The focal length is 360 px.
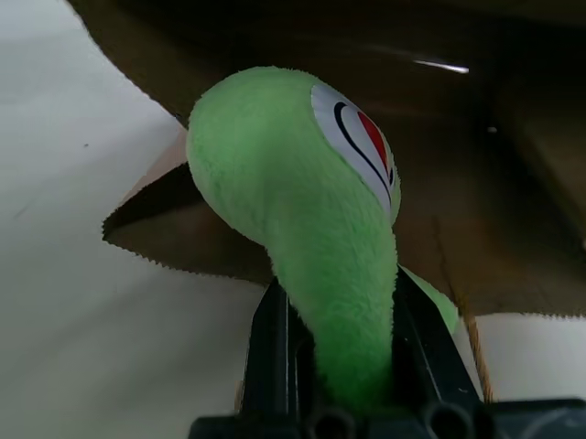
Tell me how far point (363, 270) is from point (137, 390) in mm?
100

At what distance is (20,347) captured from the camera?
12.2 cm

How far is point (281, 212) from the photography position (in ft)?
0.208

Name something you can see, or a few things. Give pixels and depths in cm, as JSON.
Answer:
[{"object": "lime green plush toy", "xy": [303, 209], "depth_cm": 6.1}]

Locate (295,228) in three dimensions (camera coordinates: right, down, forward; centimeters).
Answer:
(0.1, 0.1, 6.1)

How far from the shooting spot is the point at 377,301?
0.193 ft

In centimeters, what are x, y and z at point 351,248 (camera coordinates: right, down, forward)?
(1.0, 0.5, 5.8)

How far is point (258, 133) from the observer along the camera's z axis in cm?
7.1

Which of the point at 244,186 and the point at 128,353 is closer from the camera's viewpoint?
the point at 244,186

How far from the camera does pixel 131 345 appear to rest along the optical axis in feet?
0.415

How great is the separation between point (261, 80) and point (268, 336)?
5.7 centimetres

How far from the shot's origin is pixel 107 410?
11.5 cm

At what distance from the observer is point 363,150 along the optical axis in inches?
2.95

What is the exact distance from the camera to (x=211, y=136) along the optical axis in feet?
0.249

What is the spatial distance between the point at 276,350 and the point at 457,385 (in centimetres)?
2.9

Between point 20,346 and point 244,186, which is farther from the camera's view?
point 20,346

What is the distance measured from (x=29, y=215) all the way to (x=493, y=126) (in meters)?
0.214
